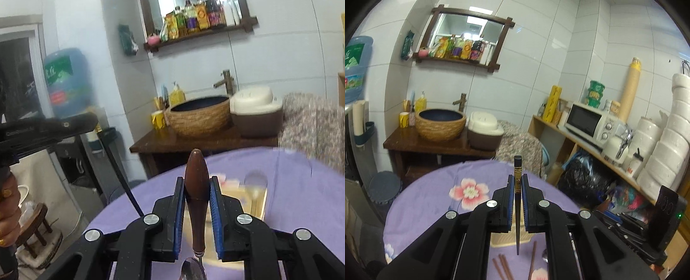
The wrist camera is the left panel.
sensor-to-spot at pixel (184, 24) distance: 41.3 inches
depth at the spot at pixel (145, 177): 48.3 inches
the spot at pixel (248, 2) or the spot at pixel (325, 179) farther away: The spot at pixel (248, 2)
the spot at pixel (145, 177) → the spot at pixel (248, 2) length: 50.6 inches
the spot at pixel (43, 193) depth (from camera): 39.0 inches
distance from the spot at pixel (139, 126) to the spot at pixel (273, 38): 39.0 inches
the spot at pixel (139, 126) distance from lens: 47.3 inches
